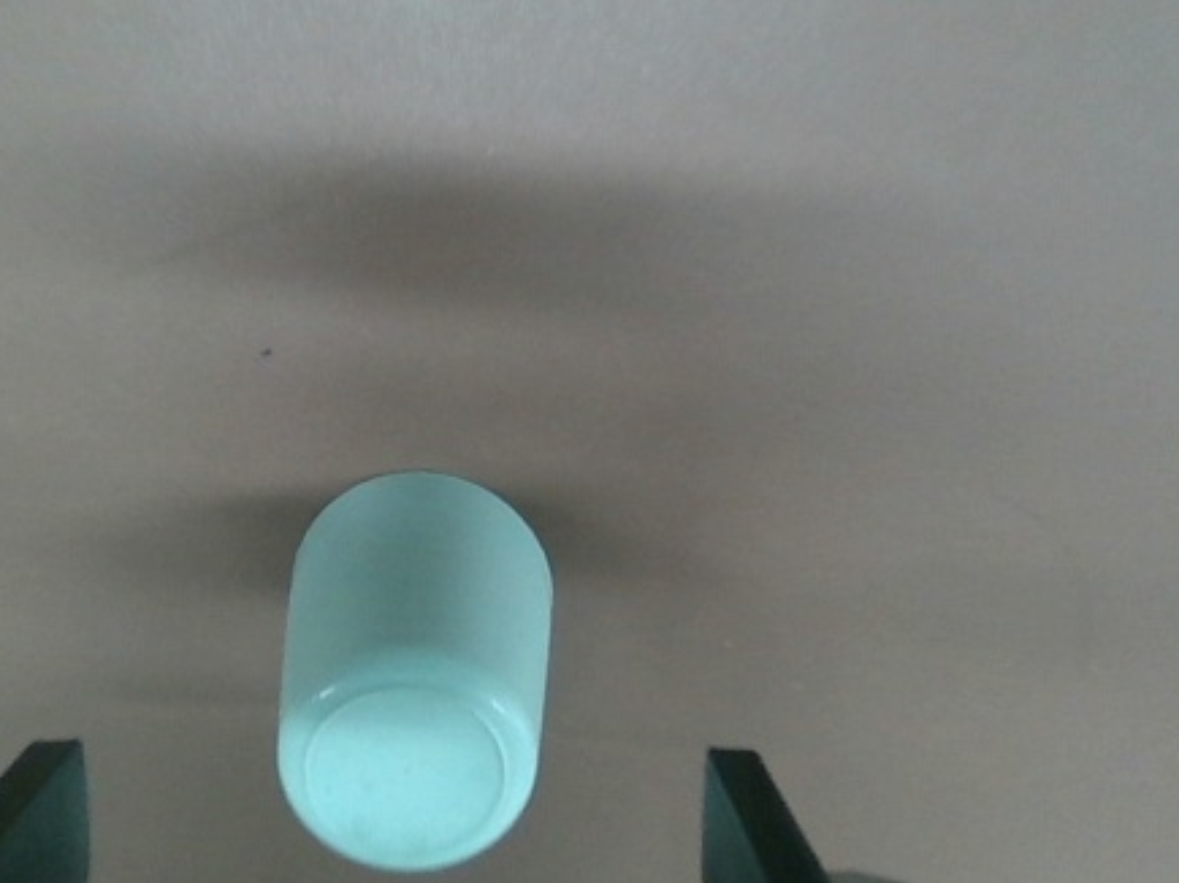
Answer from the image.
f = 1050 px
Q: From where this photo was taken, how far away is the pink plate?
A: I can't spot any pink plate.
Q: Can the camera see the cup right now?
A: Yes.
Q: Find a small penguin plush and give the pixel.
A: I don't see the small penguin plush anywhere in the frame.
